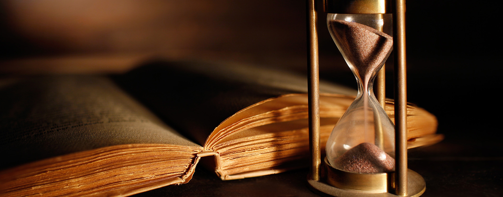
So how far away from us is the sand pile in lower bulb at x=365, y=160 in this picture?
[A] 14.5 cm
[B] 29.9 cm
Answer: [B]
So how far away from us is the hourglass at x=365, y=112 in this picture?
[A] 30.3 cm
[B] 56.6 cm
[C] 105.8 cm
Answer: [A]
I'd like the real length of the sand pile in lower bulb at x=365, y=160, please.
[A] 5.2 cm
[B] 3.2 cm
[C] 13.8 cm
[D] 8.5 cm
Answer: [B]
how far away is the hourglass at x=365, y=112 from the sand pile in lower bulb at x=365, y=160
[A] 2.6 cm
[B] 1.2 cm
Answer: [A]
